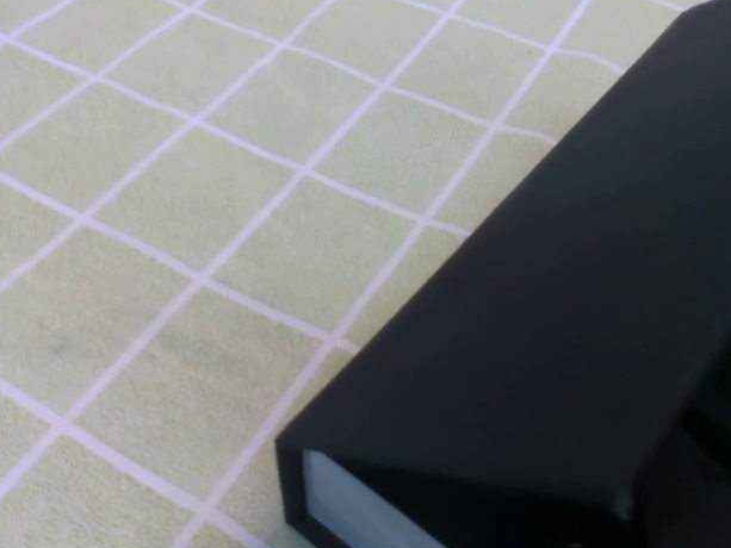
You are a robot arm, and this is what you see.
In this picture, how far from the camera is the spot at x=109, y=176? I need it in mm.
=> It's about 206 millimetres away.
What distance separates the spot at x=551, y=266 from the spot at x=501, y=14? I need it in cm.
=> roughly 16.8 centimetres
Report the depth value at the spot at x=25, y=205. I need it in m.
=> 0.199 metres from the camera.
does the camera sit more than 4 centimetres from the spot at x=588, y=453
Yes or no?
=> yes
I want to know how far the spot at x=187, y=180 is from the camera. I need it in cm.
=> The depth is 20.6 centimetres.
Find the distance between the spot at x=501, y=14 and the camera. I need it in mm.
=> Somewhere near 262 millimetres.
